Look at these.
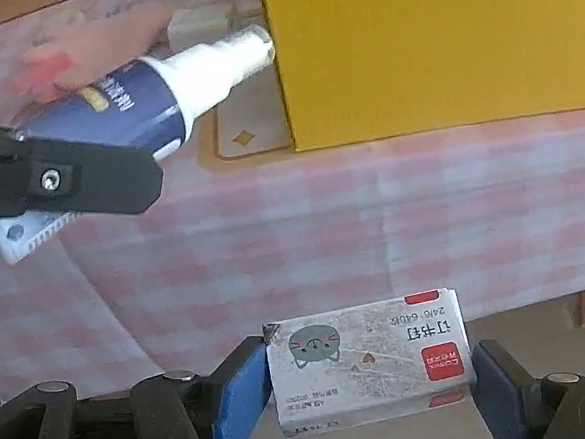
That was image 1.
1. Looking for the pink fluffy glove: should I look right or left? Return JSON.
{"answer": "left"}
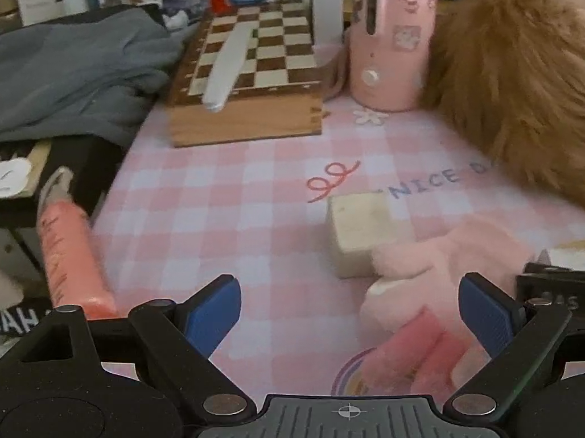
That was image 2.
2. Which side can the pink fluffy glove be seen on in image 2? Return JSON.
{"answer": "right"}
